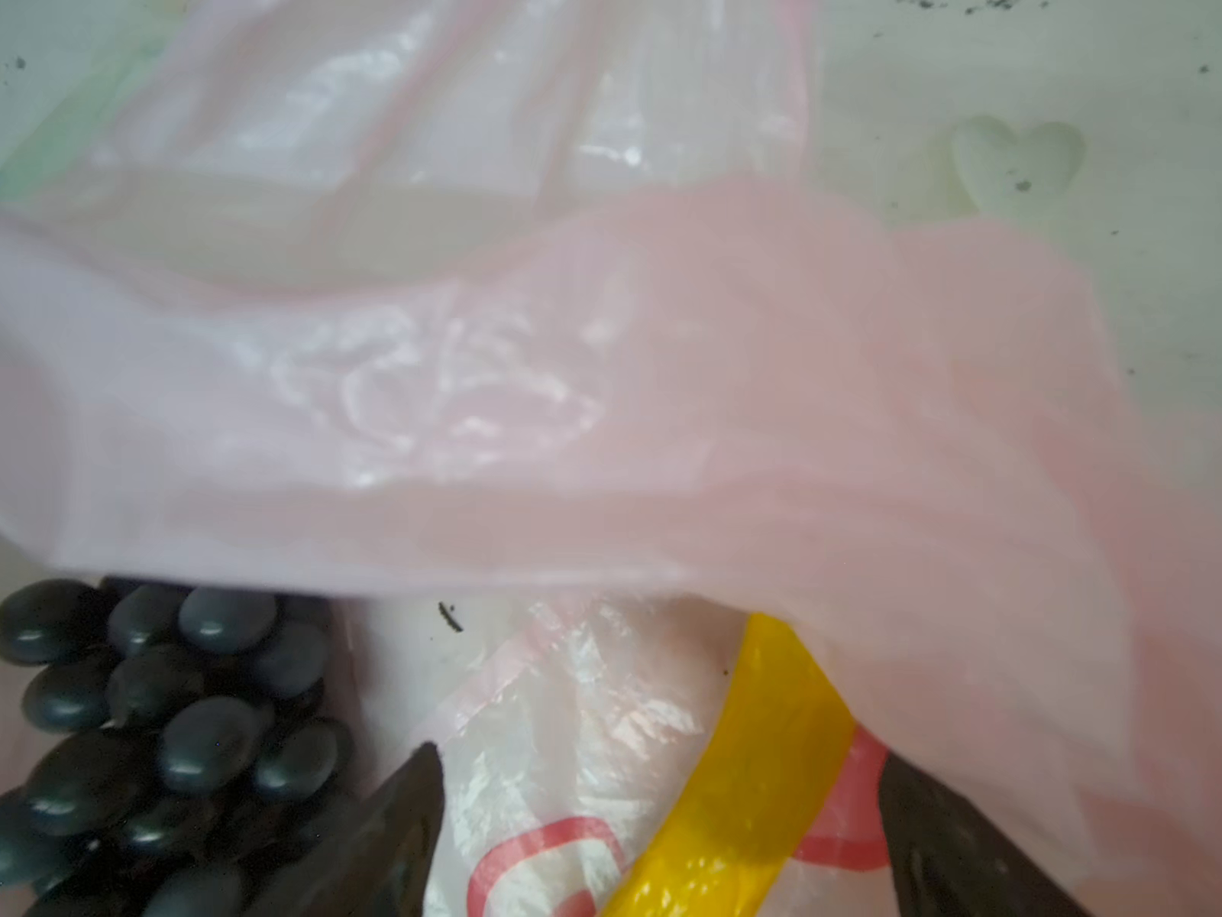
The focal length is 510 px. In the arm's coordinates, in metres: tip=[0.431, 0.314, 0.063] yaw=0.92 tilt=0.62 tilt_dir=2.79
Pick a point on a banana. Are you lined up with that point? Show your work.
Banana: at (762, 763)
Where the gripper would land if it went straight down: (694, 704)
Gap right in the image ≈ 0.019 m
Gap up in the image ≈ -0.005 m
Image right, in the arm's axes = (cos(yaw), sin(yaw)) = (cos(0.92), sin(0.92)) = (0.606, 0.796)
Image up, in the arm's axes = (-sin(yaw), cos(yaw)) = (-0.796, 0.606)
Move = gap right × image right + gap up × image up = 0.019 × (0.606, 0.796) + (-0.005) × (-0.796, 0.606) = (0.015, 0.012) m
Target = tip + move = (0.431, 0.314) + (0.015, 0.012) = (0.446, 0.326) m
Distance to move = √(0.015² + 0.012²) = 0.019 m
Lined up (within 0.02 m)? 0.019 < 0.02, so yes
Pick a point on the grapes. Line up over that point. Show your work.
Grapes: at (159, 738)
Where the gripper would land if it went straight down: (694, 704)
Gap right in the image ≈ -0.117 m
Gap up in the image ≈ 0.000 m
Image right, in the arm's axes = (cos(yaw), sin(yaw)) = (cos(0.92), sin(0.92)) = (0.606, 0.796)
Image up, in the arm's axes = (-sin(yaw), cos(yaw)) = (-0.796, 0.606)
Move = gap right × image right + gap up × image up = -0.117 × (0.606, 0.796) + 0.000 × (-0.796, 0.606) = (-0.071, -0.093) m
Target = tip + move = (0.431, 0.314) + (-0.071, -0.093) = (0.360, 0.221) m
Distance to move = √((-0.071)² + (-0.093)²) = 0.117 m
Already lined up (within 0.02 m)? 0.117 ≥ 0.02, so no
